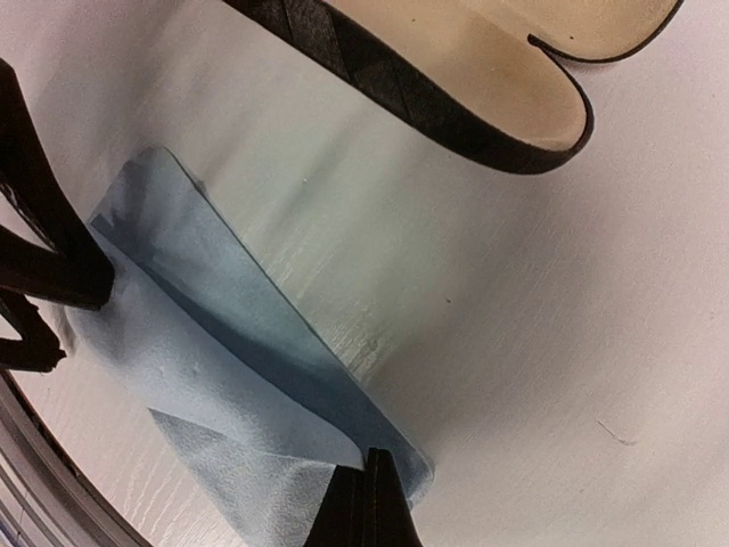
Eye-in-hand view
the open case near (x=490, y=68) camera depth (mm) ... 94
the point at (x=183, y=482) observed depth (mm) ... 113
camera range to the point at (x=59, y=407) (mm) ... 124
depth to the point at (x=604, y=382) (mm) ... 91
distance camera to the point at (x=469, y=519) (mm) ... 97
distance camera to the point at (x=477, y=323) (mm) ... 97
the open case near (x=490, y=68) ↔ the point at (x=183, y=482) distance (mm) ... 162
